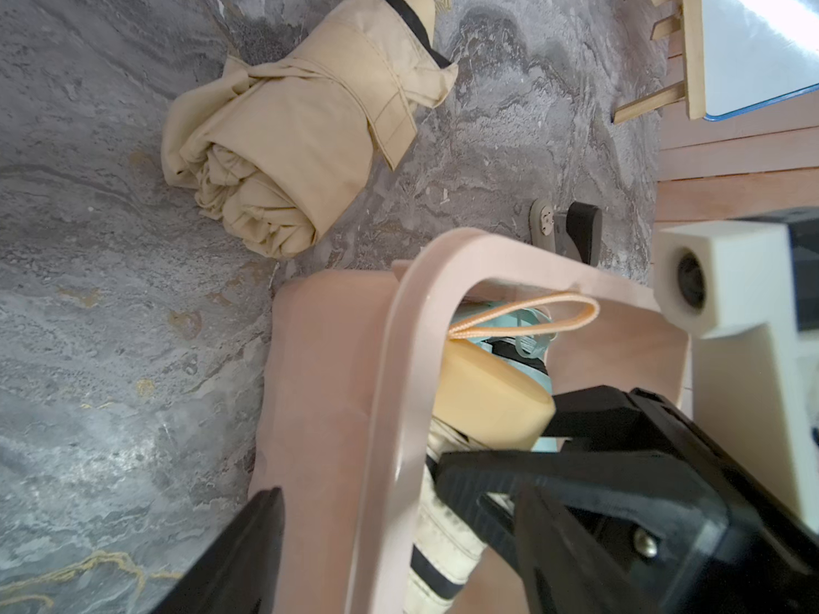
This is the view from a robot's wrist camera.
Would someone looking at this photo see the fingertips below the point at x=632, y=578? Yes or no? No
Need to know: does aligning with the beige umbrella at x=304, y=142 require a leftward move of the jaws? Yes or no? Yes
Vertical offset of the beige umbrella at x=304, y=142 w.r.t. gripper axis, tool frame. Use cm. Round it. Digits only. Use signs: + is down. -7
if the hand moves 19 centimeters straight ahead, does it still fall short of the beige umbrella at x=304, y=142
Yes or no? No
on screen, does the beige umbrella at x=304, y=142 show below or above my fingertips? Above
